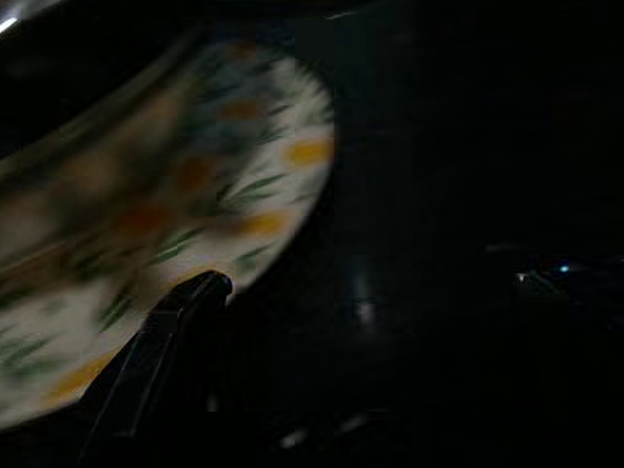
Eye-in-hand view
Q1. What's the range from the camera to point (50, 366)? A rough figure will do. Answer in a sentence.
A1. The distance between the lens and point (50, 366) is 0.13 meters.

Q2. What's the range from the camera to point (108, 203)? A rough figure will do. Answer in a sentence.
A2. The distance between the lens and point (108, 203) is 0.16 meters.

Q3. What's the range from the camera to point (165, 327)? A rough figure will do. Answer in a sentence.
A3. The distance between the lens and point (165, 327) is 0.09 meters.

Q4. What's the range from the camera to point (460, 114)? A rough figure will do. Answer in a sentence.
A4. The distance between the lens and point (460, 114) is 0.18 meters.

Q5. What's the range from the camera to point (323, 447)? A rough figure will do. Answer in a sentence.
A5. The distance between the lens and point (323, 447) is 0.11 meters.

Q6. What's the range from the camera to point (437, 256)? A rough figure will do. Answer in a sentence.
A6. The distance between the lens and point (437, 256) is 0.14 meters.

